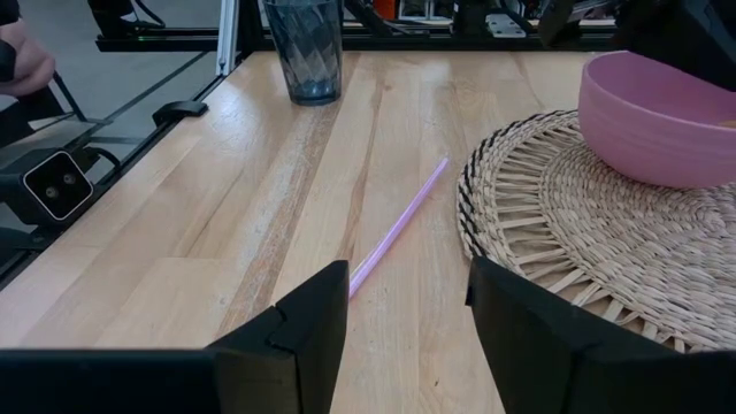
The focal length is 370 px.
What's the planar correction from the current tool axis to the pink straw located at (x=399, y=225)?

It's 12 millimeters right and 56 millimeters down in the gripper's frame.

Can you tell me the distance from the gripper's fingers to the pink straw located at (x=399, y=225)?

It's 175 millimeters.

